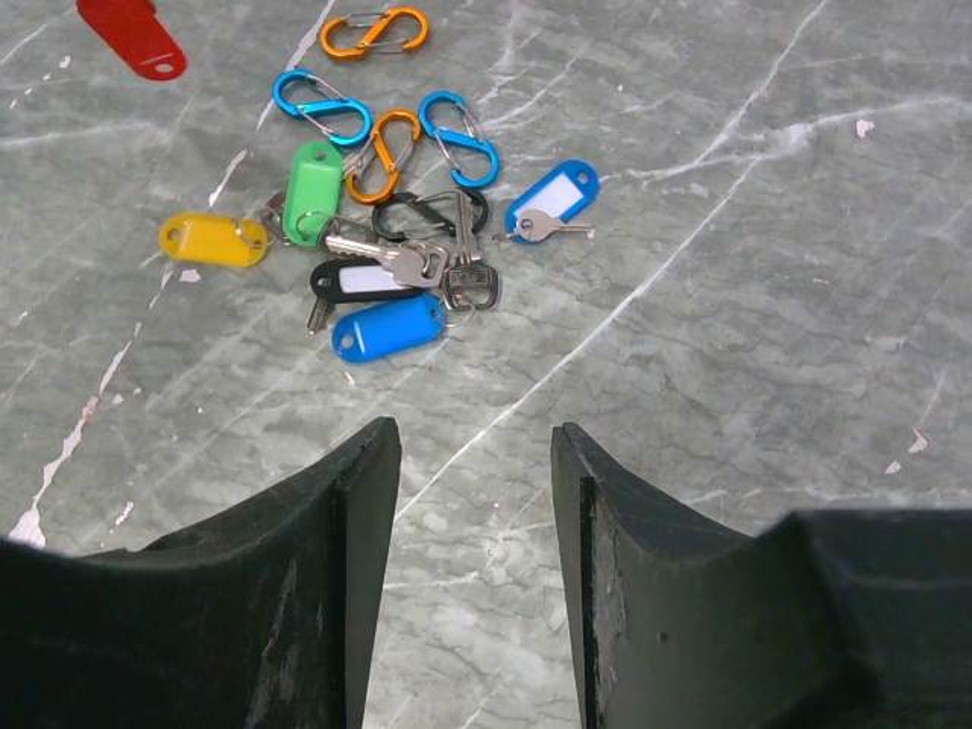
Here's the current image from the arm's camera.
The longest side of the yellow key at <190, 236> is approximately 2 inches.
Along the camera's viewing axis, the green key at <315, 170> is 10 inches out.
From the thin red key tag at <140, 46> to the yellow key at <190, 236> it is 3 inches.
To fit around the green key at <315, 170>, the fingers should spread 1 inch.
